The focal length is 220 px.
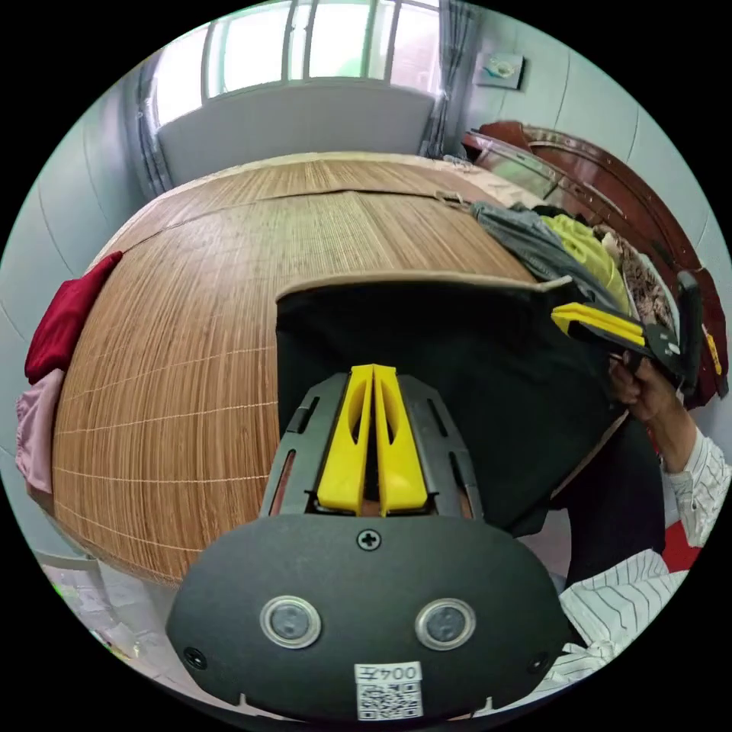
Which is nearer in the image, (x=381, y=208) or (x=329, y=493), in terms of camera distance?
(x=329, y=493)

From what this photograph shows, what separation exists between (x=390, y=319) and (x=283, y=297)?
0.152 meters

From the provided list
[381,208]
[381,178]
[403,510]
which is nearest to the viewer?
[403,510]

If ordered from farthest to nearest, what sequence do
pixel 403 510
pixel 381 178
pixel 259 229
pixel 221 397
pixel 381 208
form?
1. pixel 381 178
2. pixel 381 208
3. pixel 259 229
4. pixel 221 397
5. pixel 403 510

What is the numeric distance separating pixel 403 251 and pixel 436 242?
121mm

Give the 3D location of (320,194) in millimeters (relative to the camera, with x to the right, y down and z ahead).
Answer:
(-157, -597, 563)

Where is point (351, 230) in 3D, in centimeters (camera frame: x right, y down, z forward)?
(-3.7, -33.8, 44.8)

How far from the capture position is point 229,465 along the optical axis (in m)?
0.197

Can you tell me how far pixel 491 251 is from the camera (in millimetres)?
491

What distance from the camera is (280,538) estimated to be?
4.4cm

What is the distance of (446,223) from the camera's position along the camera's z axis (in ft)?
1.762

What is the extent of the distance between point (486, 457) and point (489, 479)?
2.8 cm

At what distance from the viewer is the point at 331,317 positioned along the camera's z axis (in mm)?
267

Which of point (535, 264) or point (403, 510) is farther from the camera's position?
point (535, 264)

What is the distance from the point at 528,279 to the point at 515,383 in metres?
0.387

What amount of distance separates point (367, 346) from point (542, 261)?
0.574 metres

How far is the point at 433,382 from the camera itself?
0.257 m

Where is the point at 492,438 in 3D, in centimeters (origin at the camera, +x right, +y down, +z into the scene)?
(15.7, 8.1, 23.6)

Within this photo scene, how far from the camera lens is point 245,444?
212 mm

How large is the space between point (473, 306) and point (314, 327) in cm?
23.5

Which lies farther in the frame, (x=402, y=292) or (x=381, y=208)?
(x=381, y=208)

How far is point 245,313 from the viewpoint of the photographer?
29.9cm

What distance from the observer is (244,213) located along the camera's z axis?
47.8cm
